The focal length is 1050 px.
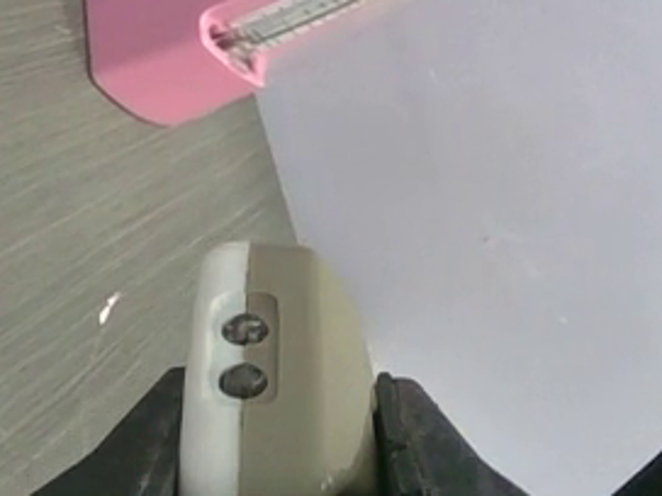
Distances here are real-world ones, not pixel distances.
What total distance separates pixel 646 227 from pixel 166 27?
1.291 feet

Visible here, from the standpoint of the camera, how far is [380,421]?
0.382 feet

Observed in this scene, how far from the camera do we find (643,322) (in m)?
0.786

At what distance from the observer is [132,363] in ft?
1.781

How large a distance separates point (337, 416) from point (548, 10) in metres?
0.668

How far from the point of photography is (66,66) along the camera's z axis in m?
0.539

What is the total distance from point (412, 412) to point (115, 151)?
0.475 m

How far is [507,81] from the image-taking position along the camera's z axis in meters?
0.756

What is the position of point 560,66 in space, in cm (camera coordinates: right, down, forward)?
(16.1, -12.7, 74.6)

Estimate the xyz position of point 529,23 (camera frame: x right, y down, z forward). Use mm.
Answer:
(138, -158, 742)

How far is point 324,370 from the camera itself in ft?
0.377

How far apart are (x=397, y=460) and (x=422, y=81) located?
0.681m

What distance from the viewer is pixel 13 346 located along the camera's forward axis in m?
0.453

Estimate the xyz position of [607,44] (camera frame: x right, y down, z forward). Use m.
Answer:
(0.191, -0.141, 0.735)

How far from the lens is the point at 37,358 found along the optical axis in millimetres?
469

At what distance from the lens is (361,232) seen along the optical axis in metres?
0.812
